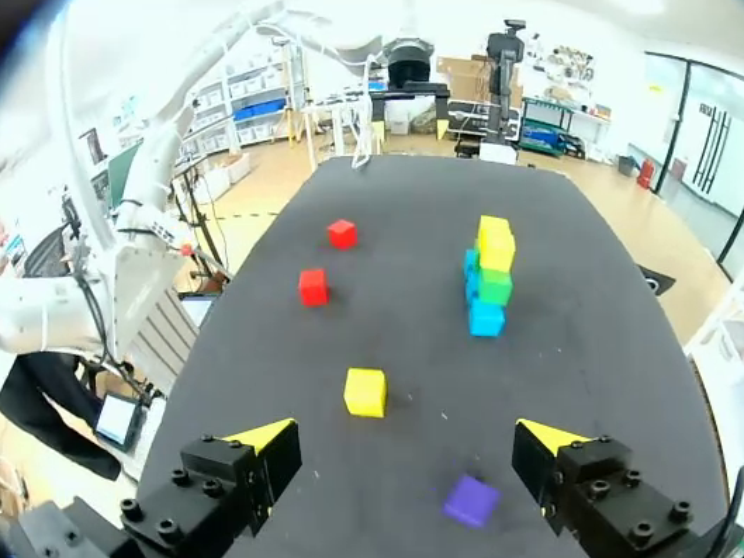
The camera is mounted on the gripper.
- Which way, left or right, should the view swing so the shot moves off the blue cube at (487,316) and onto the end yellow cube at (366,385)?
= left
- If the image were flipped only top to bottom, which side of the blue cube at (487,316) would the end yellow cube at (366,385) be on, left or right?
= left
- A box must be placed so both the purple cube at (471,502) and the red cube at (312,281) are to its left in the image. Which one should it sit just beside, the red cube at (312,281) or the purple cube at (471,502)?
= the purple cube
- To list the red cube at (312,281) ahead of the purple cube at (471,502) when naming things across the image from one edge to the other, which edge, left or right, do you begin at?
= left
